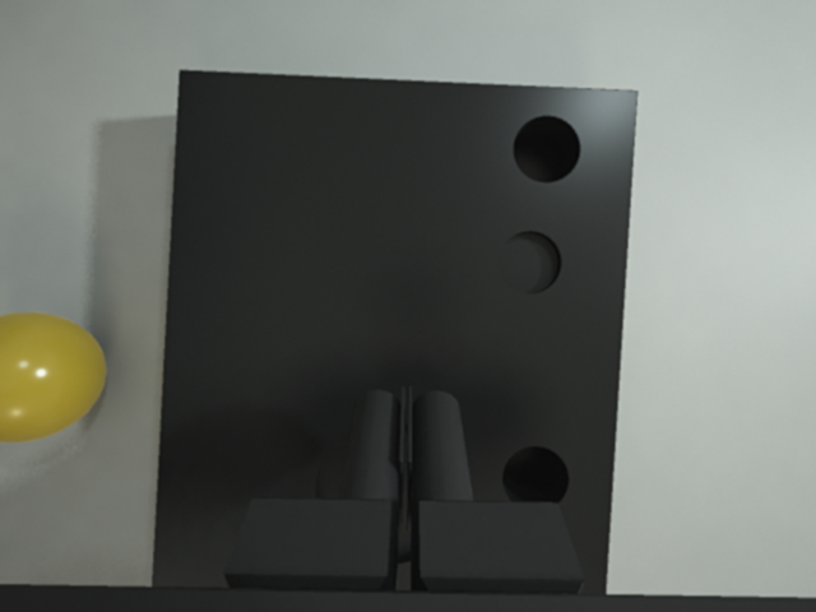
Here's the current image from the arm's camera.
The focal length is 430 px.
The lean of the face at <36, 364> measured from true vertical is 40°.
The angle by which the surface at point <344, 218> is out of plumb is 90°.
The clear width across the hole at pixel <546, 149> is 1.9 cm.
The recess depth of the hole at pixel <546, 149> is 1.8 cm.
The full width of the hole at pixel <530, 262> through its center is 1.8 cm.
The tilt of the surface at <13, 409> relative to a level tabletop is 37°.
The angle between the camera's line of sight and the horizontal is 89°.
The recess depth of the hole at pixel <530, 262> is 0.3 cm.
